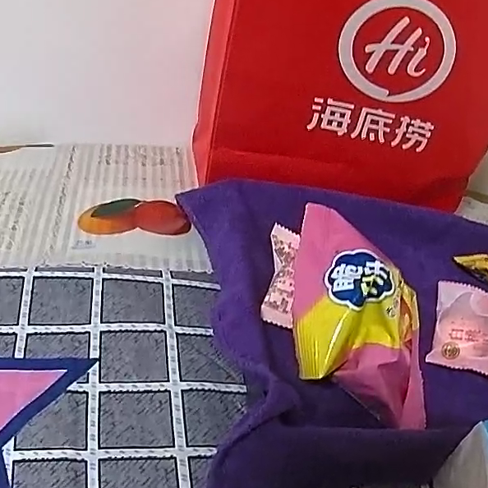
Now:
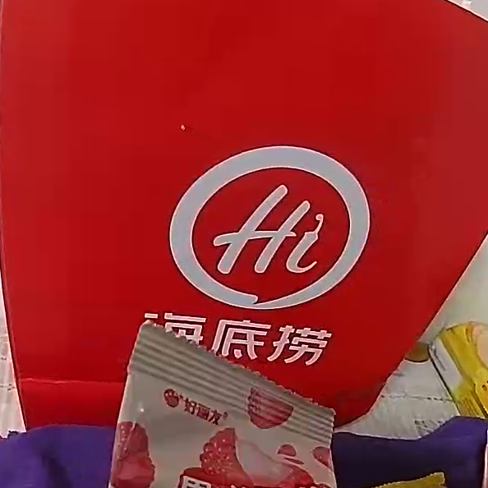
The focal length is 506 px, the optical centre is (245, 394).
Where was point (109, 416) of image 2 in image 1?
[274, 176]
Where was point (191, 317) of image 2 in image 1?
[344, 103]
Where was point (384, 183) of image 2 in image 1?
[463, 26]
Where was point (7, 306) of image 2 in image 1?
[223, 84]
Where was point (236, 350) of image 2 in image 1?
[371, 133]
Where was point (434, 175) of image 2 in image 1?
out of view
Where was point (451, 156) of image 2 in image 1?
out of view
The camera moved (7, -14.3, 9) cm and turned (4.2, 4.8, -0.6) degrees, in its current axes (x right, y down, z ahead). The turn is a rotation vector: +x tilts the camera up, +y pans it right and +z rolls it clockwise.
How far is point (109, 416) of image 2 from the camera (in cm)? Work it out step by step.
Same point in image 1: (274, 176)
Lens distortion: too large to triangulate
Depth ~ 27.8 cm
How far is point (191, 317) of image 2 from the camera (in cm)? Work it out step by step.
Same point in image 1: (344, 103)
Lens distortion: too large to triangulate
Depth ~ 23.4 cm
